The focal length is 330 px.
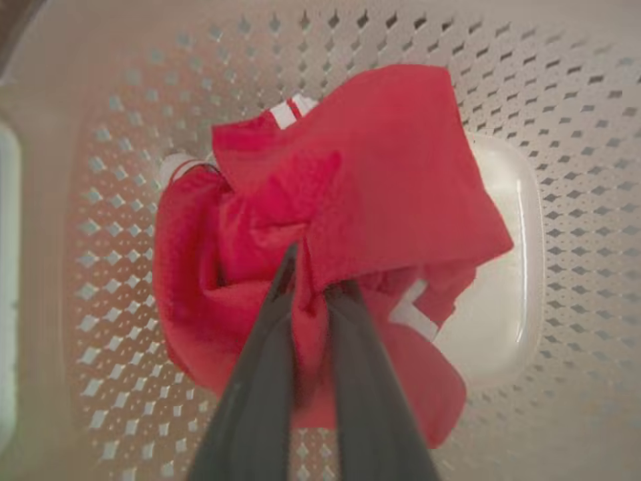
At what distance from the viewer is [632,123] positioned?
6.32 inches

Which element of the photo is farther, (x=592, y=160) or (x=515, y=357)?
(x=515, y=357)

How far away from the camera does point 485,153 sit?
0.233 metres

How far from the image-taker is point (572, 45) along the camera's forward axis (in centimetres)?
13.8

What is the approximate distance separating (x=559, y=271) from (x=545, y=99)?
0.126 meters

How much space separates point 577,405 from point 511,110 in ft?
0.611

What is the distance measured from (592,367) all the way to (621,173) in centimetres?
12.1

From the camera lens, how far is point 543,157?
21.6 cm

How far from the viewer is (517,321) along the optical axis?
25.6 cm

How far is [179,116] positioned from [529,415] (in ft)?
0.924

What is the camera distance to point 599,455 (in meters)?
0.170

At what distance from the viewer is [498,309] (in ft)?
0.848

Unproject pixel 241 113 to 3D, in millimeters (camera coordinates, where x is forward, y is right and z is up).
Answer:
(186, -46, 73)

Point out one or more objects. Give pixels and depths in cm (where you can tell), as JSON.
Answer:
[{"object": "clothes", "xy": [376, 174]}, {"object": "basket", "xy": [597, 168], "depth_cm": 19.0}]

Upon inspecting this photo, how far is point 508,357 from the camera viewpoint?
0.255 metres

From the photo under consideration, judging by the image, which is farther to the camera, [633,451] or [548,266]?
[548,266]

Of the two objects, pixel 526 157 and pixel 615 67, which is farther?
pixel 526 157

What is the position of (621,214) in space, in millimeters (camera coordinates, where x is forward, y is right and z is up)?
(187, 178, 16)
